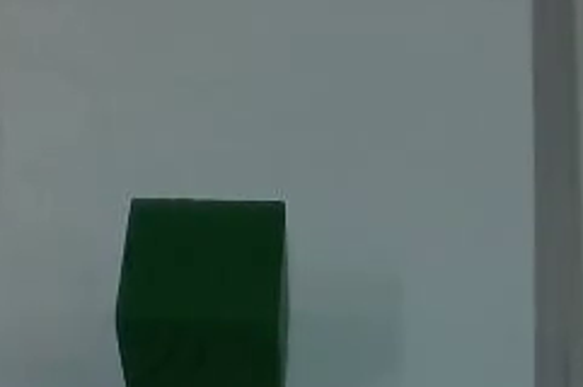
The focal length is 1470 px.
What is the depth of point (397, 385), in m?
0.473
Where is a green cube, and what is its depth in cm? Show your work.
Location: (206, 308)
Edge pixels: (117, 309), (286, 309)
Apparent span = 286 - 117 = 169 px
Real span ≈ 4.9 cm
Distance from the camera = focal length * real span / apparent span = 1470 * 4.9 / 169 = 42.6 cm
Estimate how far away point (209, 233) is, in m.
0.448
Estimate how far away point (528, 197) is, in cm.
52.5
